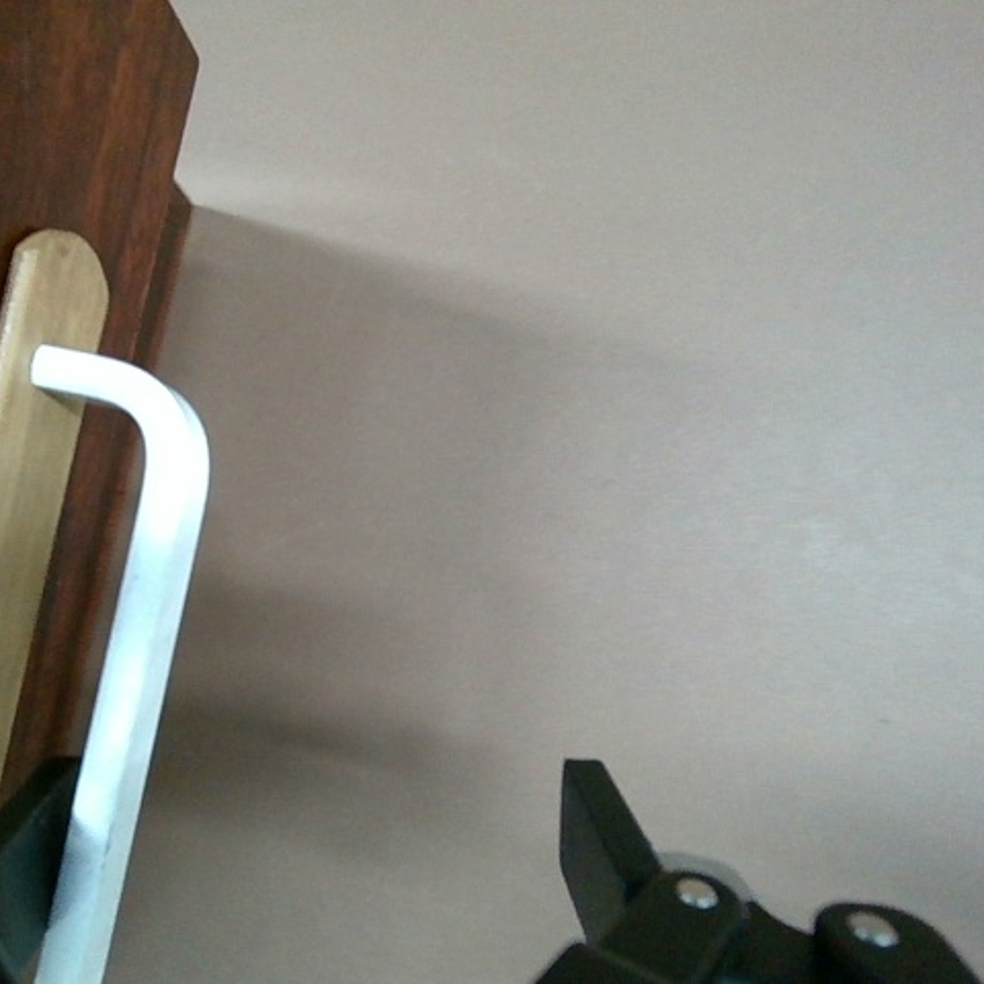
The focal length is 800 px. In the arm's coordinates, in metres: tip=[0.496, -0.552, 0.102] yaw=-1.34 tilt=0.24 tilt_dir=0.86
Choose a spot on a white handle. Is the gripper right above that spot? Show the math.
White handle: pixel (169, 517)
Spot straight below the gripper: (394, 714)
Gap right in the image ≈ -0.017 m
Gap up in the image ≈ 0.056 m
Image right, in the arm's axes = (cos(yaw), sin(yaw)) = (cos(-1.34), sin(-1.34)) = (0.229, -0.973)
Image up, in the arm's axes = (-sin(yaw), cos(yaw)) = (0.973, 0.229)
Move = gap right * image right + gap up * image up = -0.017 * (0.229, -0.973) + 0.056 * (0.973, 0.229) = (0.051, 0.029) m
Target = tip + move = (0.496, -0.552) + (0.051, 0.029) = (0.547, -0.523) m
Distance to move = sqrt(0.051^2 + 0.029^2) = 0.059 m
Lined up (within 0.02 m)? 0.059 >= 0.02, so no
